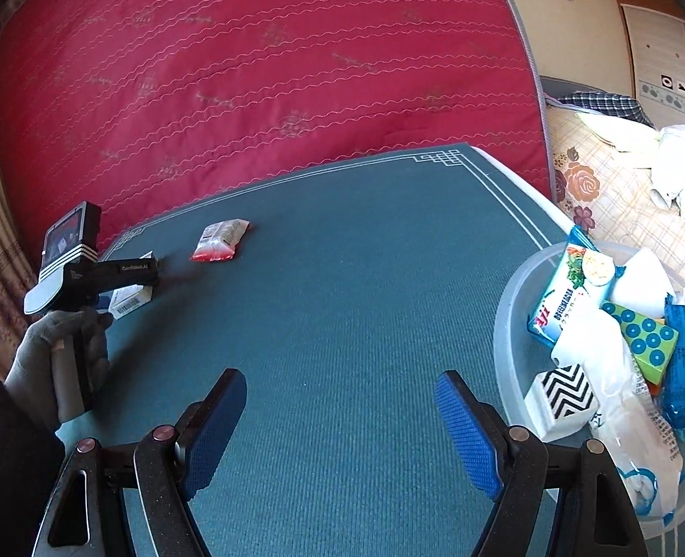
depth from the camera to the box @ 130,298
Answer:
About 29.9 cm
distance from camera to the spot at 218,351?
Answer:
About 22.8 cm
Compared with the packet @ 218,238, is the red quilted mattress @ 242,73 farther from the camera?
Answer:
Yes
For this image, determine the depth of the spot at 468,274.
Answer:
About 23.5 cm
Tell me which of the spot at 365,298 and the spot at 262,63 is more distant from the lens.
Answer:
The spot at 262,63
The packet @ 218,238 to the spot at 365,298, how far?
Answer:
About 19.9 cm
